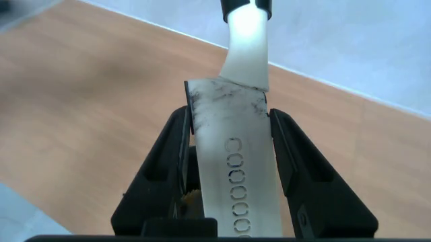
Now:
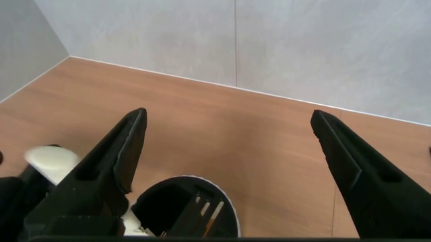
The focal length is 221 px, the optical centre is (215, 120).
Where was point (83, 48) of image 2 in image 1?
out of view
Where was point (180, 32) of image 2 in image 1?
out of view
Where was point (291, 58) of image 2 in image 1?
[326, 33]
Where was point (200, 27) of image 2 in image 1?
out of view
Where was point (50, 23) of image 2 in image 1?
out of view
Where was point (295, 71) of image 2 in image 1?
[327, 49]
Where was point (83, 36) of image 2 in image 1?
out of view
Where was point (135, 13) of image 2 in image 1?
out of view
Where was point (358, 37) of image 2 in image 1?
[415, 17]
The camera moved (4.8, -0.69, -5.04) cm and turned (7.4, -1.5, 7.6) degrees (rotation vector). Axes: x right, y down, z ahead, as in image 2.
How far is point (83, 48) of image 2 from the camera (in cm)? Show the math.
Match in image 1: out of view, so can't triangulate
Depth by eye ≈ 90.8 cm
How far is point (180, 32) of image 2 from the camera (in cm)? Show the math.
Match in image 1: out of view, so can't triangulate
Depth by eye ≈ 65.5 cm
